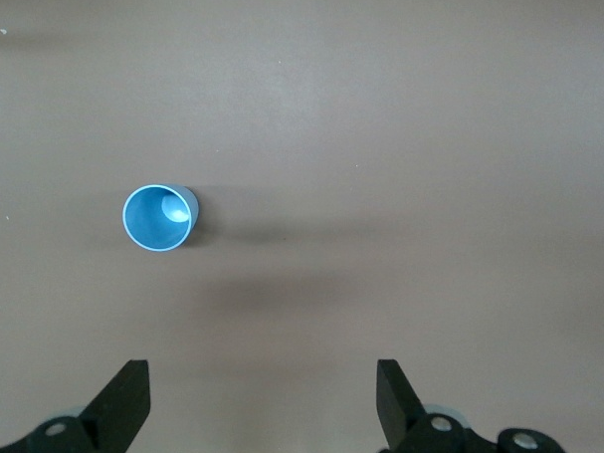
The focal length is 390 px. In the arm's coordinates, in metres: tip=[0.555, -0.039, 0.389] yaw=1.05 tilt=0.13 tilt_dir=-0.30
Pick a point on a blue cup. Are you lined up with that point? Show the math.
Blue cup: at (160, 213)
Going straight down, the gripper lands at: (273, 207)
Gap right in the image ~ -0.157 m
Gap up in the image ~ -0.001 m
Image right, in the arm's axes = (cos(yaw), sin(yaw)) = (cos(1.05), sin(1.05)) = (0.498, 0.867)
Image up, in the arm's axes = (-sin(yaw), cos(yaw)) = (-0.867, 0.498)
Move = gap right * image right + gap up * image up = -0.157 * (0.498, 0.867) + (-0.001) * (-0.867, 0.498) = (-0.077, -0.137) m
Target = tip + move = (0.555, -0.039) + (-0.077, -0.137) = (0.478, -0.176) m
Distance to move = sqrt((-0.077)**2 + (-0.137)**2) = 0.157 m
Lined up (within 0.02 m)? 0.157 >= 0.02, so no
